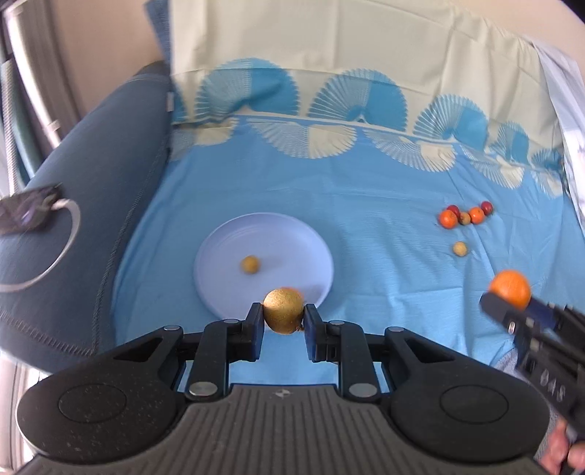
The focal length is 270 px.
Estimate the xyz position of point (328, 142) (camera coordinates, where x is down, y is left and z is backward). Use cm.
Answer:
(-24.2, -10.2, -60.8)

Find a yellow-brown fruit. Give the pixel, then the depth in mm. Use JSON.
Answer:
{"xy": [283, 311], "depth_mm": 131}

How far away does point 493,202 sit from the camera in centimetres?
53.3

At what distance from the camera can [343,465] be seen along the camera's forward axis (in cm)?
3.7

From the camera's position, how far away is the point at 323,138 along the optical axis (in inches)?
24.12

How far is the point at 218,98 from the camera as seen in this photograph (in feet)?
1.886

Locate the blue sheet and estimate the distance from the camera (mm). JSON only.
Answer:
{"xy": [366, 256], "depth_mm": 432}

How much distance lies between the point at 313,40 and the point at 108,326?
703 millimetres

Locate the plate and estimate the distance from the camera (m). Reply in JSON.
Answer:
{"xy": [293, 234], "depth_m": 0.438}

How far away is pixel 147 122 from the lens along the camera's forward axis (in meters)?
0.473

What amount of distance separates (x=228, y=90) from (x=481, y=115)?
71.4cm

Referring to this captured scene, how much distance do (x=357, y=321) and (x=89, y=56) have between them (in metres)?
1.104

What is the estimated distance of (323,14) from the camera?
1.503ft

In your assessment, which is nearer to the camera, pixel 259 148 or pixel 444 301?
pixel 444 301

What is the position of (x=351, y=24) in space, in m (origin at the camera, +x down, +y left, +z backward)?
(-0.522, -0.155, -0.474)

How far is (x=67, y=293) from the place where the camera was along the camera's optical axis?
0.250m

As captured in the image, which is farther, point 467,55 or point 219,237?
point 467,55

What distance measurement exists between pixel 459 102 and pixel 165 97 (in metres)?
0.787

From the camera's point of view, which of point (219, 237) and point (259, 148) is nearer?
point (219, 237)

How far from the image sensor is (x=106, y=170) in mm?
357

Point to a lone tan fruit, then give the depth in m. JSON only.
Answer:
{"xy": [460, 249], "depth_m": 0.429}
